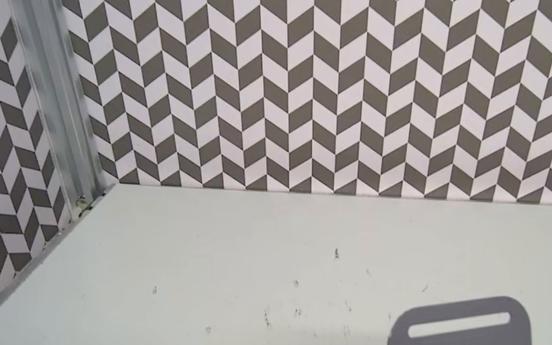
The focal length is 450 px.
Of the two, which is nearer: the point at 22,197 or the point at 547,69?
the point at 547,69

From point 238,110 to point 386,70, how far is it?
0.158m

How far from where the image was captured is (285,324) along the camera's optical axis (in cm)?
30.2

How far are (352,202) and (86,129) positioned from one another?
0.984 feet

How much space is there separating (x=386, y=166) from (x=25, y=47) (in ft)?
1.238

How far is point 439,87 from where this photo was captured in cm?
44.7

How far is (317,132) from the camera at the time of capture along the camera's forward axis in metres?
0.485

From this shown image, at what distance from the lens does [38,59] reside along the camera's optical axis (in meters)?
0.457

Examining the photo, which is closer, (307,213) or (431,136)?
(307,213)

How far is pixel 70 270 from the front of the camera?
0.366m

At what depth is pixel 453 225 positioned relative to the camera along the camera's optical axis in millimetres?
408

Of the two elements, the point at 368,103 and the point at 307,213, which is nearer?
the point at 307,213

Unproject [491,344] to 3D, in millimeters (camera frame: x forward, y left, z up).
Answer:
(153, -78, -59)

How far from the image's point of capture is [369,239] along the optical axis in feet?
1.284

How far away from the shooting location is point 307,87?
1.531 feet

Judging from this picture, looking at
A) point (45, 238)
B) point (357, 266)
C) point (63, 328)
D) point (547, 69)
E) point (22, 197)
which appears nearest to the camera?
point (63, 328)

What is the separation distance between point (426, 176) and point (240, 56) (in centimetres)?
23.1

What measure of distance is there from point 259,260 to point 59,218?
0.273m

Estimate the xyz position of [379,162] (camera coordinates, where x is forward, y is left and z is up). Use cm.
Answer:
(49.0, -11.7, 0.7)

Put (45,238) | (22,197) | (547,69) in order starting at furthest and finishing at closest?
(45,238), (22,197), (547,69)

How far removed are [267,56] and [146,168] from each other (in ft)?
0.631

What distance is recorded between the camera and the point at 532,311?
0.308m

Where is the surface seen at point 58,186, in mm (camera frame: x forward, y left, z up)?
(511, 240, -19)
